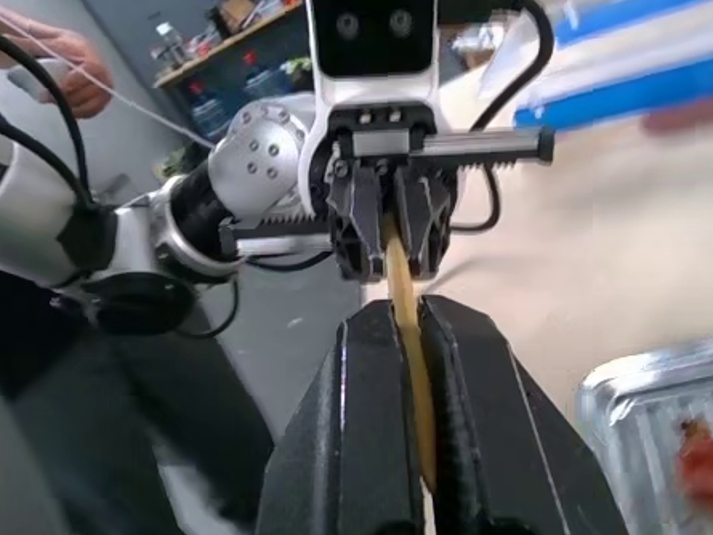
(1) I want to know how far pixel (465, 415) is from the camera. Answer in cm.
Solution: 6.6 centimeters
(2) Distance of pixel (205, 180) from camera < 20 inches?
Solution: yes
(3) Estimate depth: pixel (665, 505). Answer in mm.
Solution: 211 millimeters
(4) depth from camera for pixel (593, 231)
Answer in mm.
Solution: 376 millimeters
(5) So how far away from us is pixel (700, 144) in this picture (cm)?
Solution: 38.4 centimeters
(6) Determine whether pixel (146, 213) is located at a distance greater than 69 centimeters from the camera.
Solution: no
